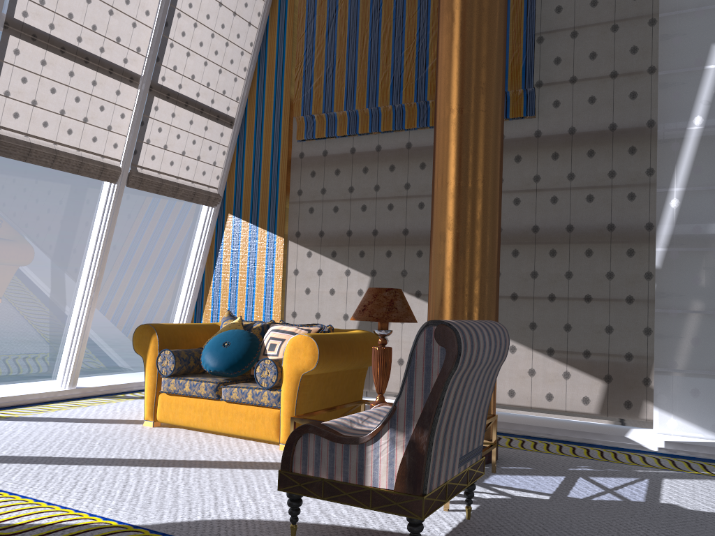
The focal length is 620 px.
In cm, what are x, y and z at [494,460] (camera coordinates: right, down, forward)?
(78, 118, 393)

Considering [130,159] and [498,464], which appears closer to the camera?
[498,464]

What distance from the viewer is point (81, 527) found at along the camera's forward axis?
272 cm

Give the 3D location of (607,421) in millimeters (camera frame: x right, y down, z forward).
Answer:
(2088, 1292, 5457)

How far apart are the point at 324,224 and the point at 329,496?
4.55 metres

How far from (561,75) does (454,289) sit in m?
2.78

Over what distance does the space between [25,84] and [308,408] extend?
140 inches

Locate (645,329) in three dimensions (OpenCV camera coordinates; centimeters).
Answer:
(235, 47, 530)

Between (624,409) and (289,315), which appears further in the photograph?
(289,315)

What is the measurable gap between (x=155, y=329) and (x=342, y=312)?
219 cm

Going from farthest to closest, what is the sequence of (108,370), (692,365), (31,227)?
1. (108,370)
2. (31,227)
3. (692,365)

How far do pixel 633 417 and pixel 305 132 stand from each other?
442cm

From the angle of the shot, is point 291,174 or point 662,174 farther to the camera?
point 291,174

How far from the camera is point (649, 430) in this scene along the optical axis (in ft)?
17.0

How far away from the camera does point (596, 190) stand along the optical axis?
5.55 metres

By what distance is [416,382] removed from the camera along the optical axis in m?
2.40

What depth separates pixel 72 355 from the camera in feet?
20.4

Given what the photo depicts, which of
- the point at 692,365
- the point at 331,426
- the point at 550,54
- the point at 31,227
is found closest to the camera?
the point at 331,426

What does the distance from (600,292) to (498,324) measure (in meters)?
2.93

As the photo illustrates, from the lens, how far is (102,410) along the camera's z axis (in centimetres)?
557

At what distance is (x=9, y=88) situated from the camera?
5013 mm

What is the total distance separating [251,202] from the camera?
7.26 metres

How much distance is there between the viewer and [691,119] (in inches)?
201
